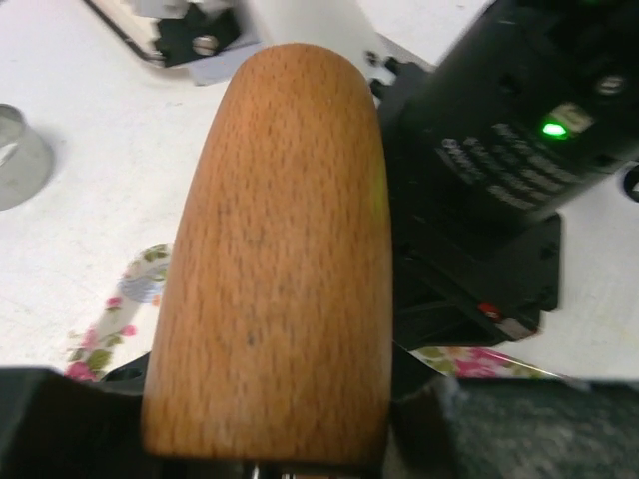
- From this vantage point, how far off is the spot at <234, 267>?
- About 6.4cm.
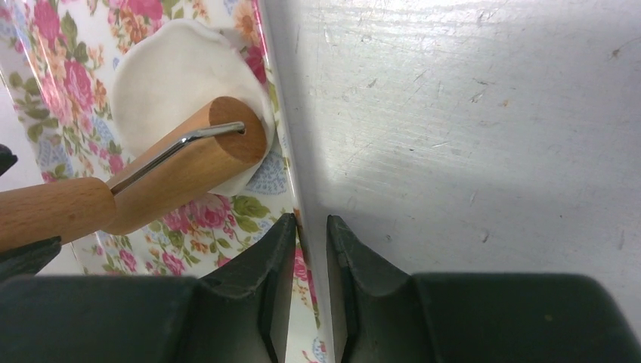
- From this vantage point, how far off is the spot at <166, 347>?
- About 3.1cm.
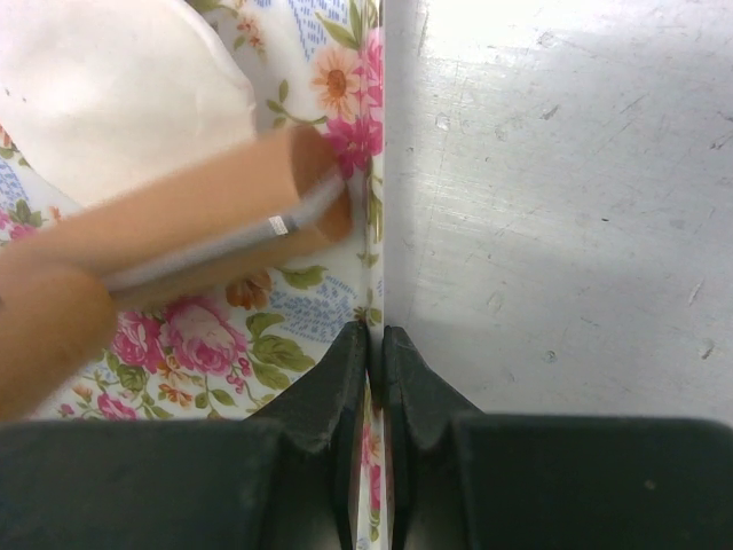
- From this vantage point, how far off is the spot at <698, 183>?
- About 11.0cm.
